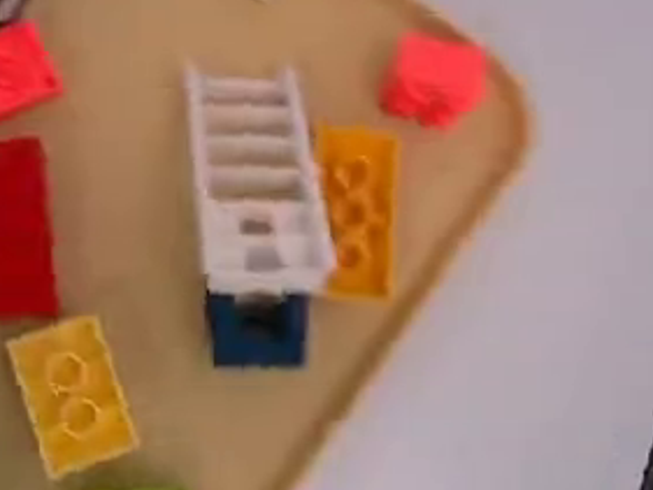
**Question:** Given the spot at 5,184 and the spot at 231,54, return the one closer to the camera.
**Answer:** the spot at 5,184

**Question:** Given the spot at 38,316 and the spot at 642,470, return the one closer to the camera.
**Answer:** the spot at 38,316

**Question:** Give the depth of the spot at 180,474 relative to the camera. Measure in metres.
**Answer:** 0.328 meters

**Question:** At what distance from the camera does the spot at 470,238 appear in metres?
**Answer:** 0.374 meters

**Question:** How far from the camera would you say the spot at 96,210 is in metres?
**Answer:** 0.340 meters

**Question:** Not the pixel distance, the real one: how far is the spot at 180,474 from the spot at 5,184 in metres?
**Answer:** 0.122 meters

